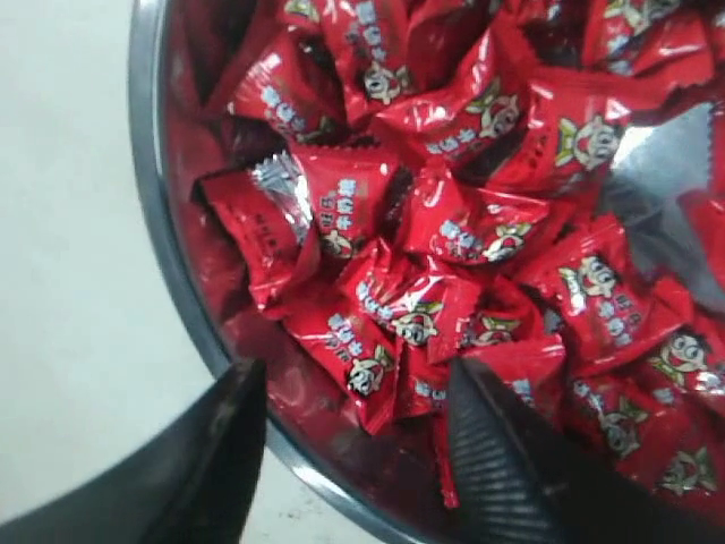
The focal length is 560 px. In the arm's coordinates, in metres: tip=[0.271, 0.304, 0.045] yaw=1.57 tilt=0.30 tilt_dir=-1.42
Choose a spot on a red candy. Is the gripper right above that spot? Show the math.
Red candy: pixel (343, 340)
Where the gripper would land: (392, 323)
Error right in the image ≈ -0.015 m
Error up in the image ≈ -0.011 m
Image right, in the arm's axes = (cos(yaw), sin(yaw)) = (cos(1.57), sin(1.57)) = (0.001, 1.000)
Image up, in the arm's axes = (-sin(yaw), cos(yaw)) = (-1.000, 0.001)
Move = error right × image right + error up × image up = -0.015 × (0.001, 1.000) + (-0.011) × (-1.000, 0.001) = (0.011, -0.015) m
New position = tip + move = (0.271, 0.304) + (0.011, -0.015) = (0.282, 0.289) m
Distance to move = √(0.011² + (-0.015)²) = 0.019 m
Lined up (within 0.02 m)? 0.019 < 0.02, so yes
